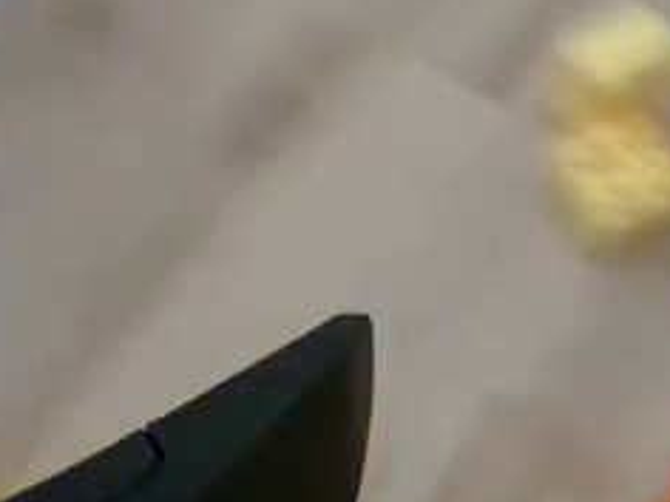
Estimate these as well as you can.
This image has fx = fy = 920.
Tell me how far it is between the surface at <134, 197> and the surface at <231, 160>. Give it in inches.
around 1.2 in

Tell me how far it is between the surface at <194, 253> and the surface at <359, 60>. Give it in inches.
around 3.2 in

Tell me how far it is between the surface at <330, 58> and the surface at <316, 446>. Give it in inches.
around 8.9 in

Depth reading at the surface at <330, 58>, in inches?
around 11.9 in

